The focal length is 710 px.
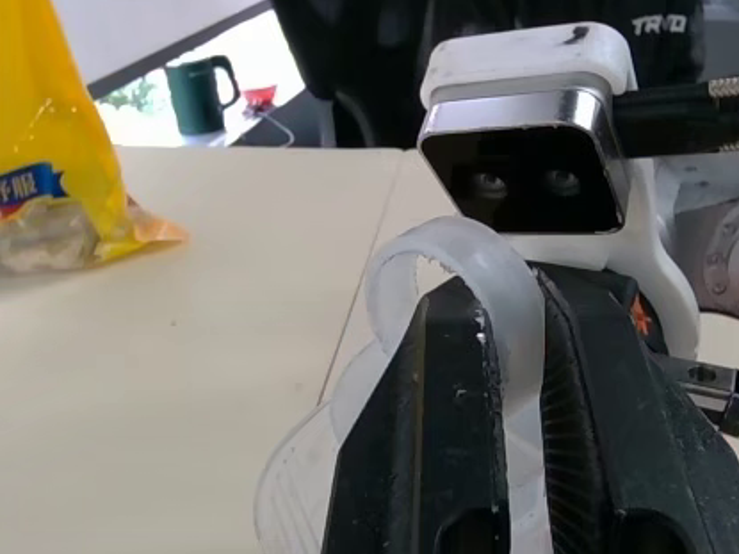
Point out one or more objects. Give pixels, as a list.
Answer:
- white plunger ring [456, 268]

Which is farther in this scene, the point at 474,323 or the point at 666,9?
the point at 666,9

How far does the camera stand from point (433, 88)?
15.0 cm

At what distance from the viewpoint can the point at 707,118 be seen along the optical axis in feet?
0.413

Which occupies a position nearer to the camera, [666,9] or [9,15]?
[9,15]

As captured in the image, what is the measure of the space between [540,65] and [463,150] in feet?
0.076

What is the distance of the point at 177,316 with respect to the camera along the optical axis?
482mm

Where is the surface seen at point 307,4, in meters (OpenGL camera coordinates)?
(-0.084, 0.369, -0.942)

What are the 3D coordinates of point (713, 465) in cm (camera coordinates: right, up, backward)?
(3.2, -1.8, -6.2)

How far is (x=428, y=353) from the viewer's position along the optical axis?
7.7 cm

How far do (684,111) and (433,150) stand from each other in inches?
2.01

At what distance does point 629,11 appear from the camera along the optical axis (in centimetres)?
89.2

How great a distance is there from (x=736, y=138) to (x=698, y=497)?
0.299 ft

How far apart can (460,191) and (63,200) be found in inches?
16.08

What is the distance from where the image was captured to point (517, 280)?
9.6cm

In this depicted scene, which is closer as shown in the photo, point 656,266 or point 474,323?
point 474,323

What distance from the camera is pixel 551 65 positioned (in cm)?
13.4

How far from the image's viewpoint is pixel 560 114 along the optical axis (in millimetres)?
129
